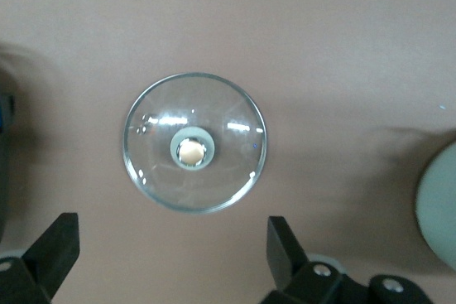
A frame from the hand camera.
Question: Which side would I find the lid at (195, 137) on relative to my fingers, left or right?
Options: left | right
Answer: right

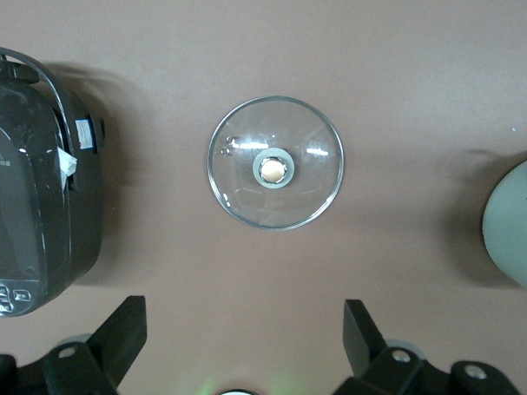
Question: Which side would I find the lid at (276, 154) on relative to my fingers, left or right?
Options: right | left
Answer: right

